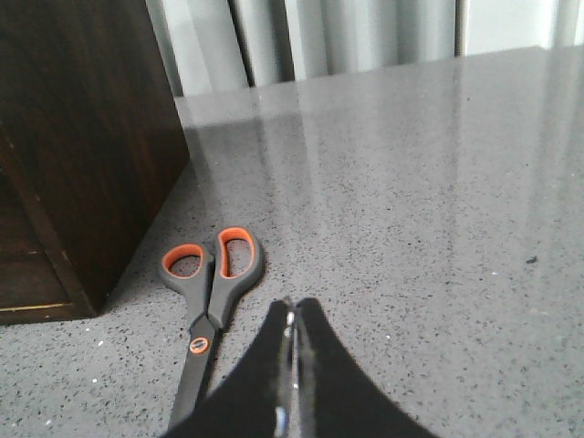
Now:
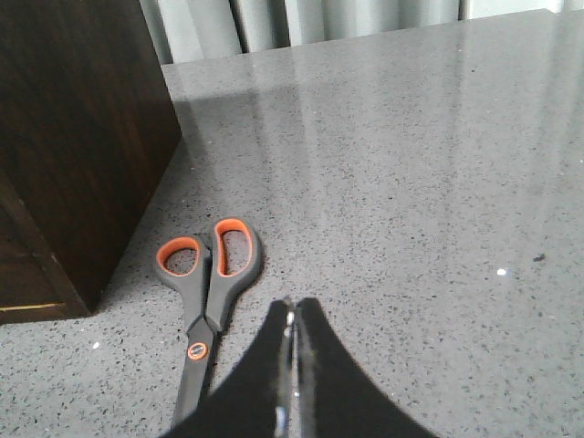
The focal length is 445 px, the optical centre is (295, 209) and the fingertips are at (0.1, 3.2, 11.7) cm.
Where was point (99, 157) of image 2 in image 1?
[111, 167]
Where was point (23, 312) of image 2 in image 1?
[31, 312]
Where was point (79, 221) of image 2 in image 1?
[90, 224]
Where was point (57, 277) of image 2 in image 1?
[66, 276]
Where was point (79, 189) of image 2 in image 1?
[91, 194]
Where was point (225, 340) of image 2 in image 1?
[226, 337]
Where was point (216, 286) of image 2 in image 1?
[219, 287]
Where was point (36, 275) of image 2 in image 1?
[47, 272]
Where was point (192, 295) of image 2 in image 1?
[196, 295]
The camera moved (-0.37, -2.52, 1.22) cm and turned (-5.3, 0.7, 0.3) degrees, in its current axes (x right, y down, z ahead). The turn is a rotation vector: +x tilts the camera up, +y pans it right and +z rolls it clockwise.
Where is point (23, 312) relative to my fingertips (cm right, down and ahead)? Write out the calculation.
Same point in image 1: (31, 312)
Lens distortion: small
With the camera's turn undone = (31, 312) rotated by (5.3, -0.7, -0.3) degrees = (29, 271)
Parallax in y = 271 - 312 = -41 px
Pixels from centre = 271 - 209 = 62 px
Depth = (focal length × move down - pixels from centre × move ahead) / parallax = (445 × (-2.52) - 62 × 1.22) / (-41) = (-1121.4 - 75.64) / (-41) = -1197.04 / (-41) = 29.2 cm
Right of the camera ≈ -17.6 cm
Down from the camera ≈ 6.7 cm
Offset = (right, down, depth) - fingertips = (-17.6, 6.7, 29.2) - (0.1, 3.2, 11.7) = (-17.7, 3.5, 17.5) cm
Between the fingers? no
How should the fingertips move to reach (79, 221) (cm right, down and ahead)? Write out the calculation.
Same point in image 1: (90, 224)
Lens distortion: small
With the camera's turn undone = (90, 224) rotated by (5.3, -0.7, -0.3) degrees = (83, 184)
Parallax in y = 184 - 221 = -37 px
Pixels from centre = 184 - 209 = -25 px
Depth = (focal length × move down - pixels from centre × move ahead) / parallax = (445 × (-2.52) - (-25) × 1.22) / (-37) = (-1121.4 - (-30.5)) / (-37) = -1090.9 / (-37) = 29.5 cm
Right of the camera ≈ -14.1 cm
Down from the camera ≈ 0.8 cm
Offset = (right, down, depth) - fingertips = (-14.1, 0.8, 29.5) - (0.1, 3.2, 11.7) = (-14.2, -2.4, 17.8) cm
Between the fingers? no
